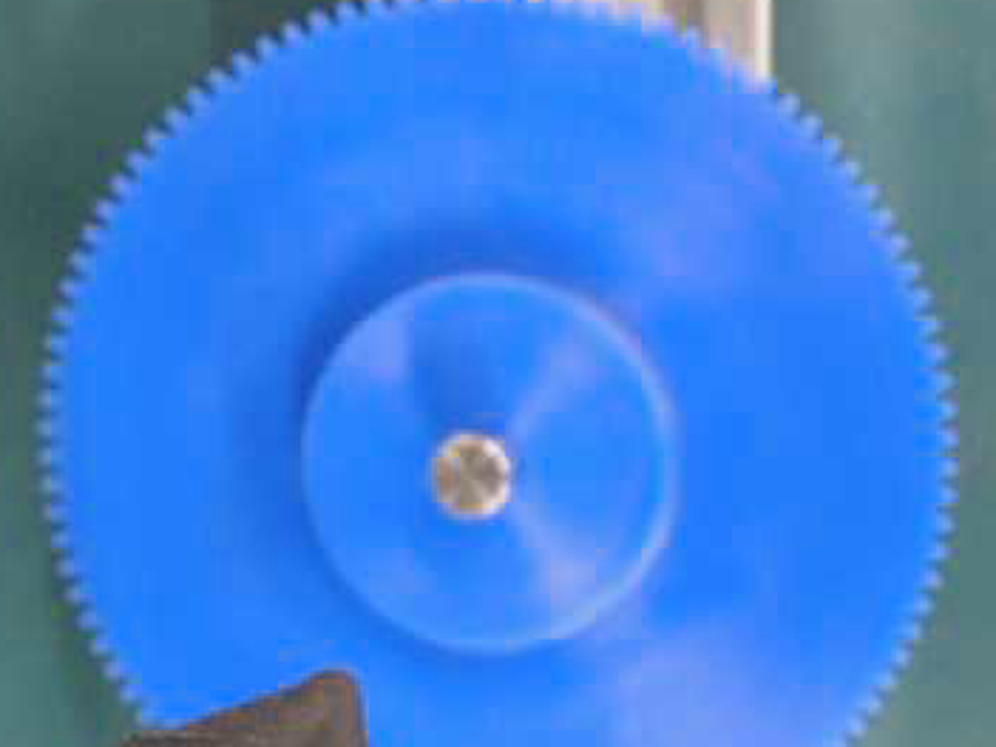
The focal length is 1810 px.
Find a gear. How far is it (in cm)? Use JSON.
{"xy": [492, 441], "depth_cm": 28.5}
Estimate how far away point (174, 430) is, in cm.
29.5
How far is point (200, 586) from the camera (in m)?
0.299
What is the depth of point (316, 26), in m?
0.286
